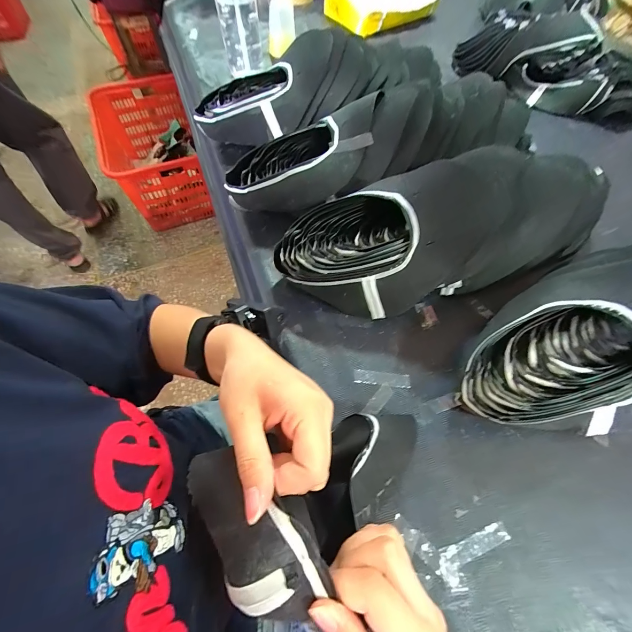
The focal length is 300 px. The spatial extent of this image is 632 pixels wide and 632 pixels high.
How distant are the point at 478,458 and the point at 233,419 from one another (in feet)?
0.92

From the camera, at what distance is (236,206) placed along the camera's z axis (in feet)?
1.56

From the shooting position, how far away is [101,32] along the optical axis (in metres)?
1.87

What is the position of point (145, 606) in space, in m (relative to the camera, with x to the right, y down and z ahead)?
(-0.109, 0.186, 0.192)

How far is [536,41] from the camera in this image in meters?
0.63

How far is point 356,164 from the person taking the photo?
409 millimetres

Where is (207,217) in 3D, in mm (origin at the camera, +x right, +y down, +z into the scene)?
(-520, -474, 1443)

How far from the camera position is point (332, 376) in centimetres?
36.1

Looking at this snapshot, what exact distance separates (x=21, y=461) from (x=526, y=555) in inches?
15.96

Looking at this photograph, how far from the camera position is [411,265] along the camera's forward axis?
34.1 cm

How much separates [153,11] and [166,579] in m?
2.33

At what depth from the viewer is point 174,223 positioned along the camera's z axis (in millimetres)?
1464

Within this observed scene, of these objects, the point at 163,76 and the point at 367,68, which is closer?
the point at 367,68

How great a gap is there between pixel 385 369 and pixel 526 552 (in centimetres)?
21.2

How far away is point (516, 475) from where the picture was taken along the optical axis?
1.037ft

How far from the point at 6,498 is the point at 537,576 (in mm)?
406

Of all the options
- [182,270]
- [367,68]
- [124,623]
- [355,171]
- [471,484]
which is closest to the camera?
[124,623]

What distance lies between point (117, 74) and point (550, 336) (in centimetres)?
229.6

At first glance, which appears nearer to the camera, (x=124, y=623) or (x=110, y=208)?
(x=124, y=623)

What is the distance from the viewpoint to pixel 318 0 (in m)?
0.91

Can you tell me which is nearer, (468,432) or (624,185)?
(468,432)

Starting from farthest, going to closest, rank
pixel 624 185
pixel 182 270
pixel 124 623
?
pixel 182 270 > pixel 624 185 > pixel 124 623

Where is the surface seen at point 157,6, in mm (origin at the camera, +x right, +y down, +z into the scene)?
(-806, -1573, 1527)
